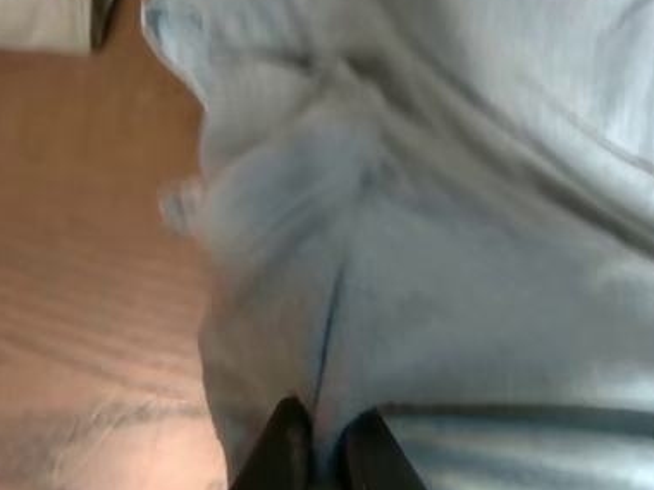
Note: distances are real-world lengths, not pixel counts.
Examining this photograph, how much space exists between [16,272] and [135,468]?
0.305ft

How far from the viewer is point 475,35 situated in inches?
8.64

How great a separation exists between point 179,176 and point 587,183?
16.4cm

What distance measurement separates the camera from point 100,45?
0.229 metres

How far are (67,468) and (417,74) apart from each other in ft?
0.691

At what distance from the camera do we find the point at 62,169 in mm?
227

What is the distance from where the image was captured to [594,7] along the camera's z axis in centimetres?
22.1

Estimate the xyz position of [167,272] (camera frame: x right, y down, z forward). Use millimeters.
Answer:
(-66, 11, 231)

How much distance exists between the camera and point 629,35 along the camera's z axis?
0.221 m

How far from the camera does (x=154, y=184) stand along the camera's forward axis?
0.757ft

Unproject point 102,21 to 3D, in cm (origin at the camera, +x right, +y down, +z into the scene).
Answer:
(-9.0, -9.0, 22.0)

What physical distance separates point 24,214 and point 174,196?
0.060m

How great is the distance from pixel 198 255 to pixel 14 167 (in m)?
0.083

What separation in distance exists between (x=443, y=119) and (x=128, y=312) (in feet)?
0.487

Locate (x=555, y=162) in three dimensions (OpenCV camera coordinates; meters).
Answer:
(0.090, -0.033, 0.219)

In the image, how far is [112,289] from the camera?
0.751 ft

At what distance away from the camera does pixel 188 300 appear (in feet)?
0.760

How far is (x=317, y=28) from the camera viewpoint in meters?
0.219
